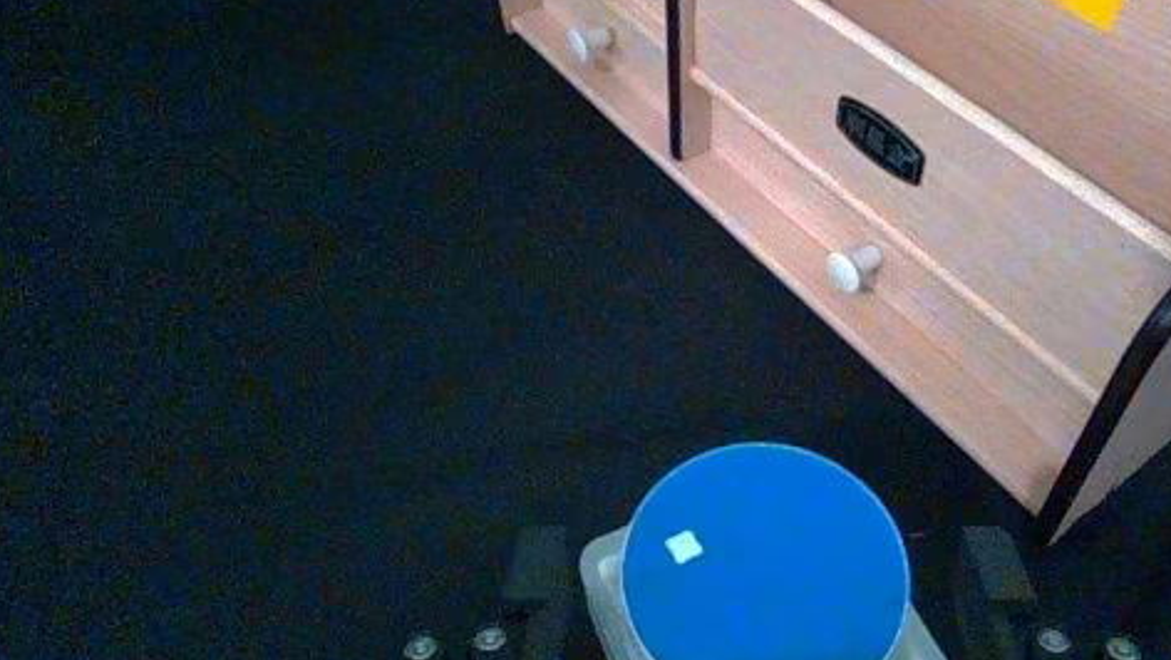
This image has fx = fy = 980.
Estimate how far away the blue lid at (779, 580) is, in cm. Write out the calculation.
Physical span ≈ 5.3 cm
Edges: (623, 580), (909, 580)
Span in pixels = 909 - 623 = 286 px
Distance from the camera = focal length · physical span / span in pixels = 980 · 5.3 / 286 = 18.2 cm
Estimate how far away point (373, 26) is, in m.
0.39
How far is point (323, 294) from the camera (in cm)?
29.8
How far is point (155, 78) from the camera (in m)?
0.37
